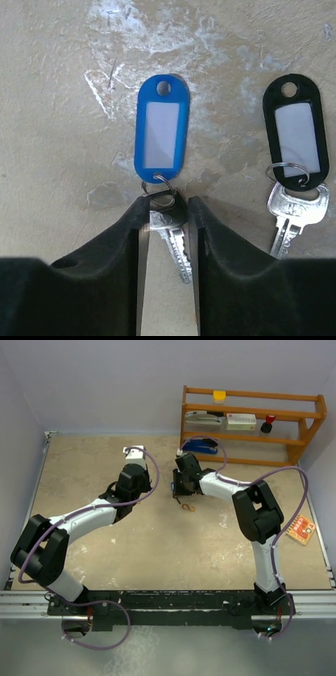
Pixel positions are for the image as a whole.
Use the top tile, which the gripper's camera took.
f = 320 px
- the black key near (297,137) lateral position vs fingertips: right by 5 centimetres
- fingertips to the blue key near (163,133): 3 centimetres
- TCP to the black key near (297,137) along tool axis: 1 centimetre
